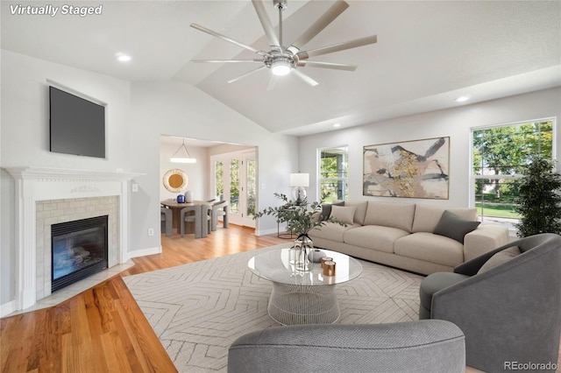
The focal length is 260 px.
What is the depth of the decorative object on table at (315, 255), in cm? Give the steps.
Endpoints: (307, 255), (326, 255)
True size: about 19.1 cm
Size in pixels = 326 - 307 = 19 px
Distance from the camera = focal length * true size / size in pixels = 260 * 19.1 / 19 = 261.4 cm
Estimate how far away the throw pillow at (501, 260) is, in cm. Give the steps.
Endpoints: (477, 273), (520, 251)
True size: about 32.7 cm
Size in pixels = sqrt((520 - 477)^2 + (273 - 251)^2) = 48 px
Distance from the camera = focal length * true size / size in pixels = 260 * 32.7 / 48 = 177.1 cm
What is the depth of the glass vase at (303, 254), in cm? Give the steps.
Endpoints: (303, 234), (303, 271)
True size: about 36.6 cm
Size in pixels = 271 - 234 = 37 px
Distance from the camera = focal length * true size / size in pixels = 260 * 36.6 / 37 = 257.2 cm
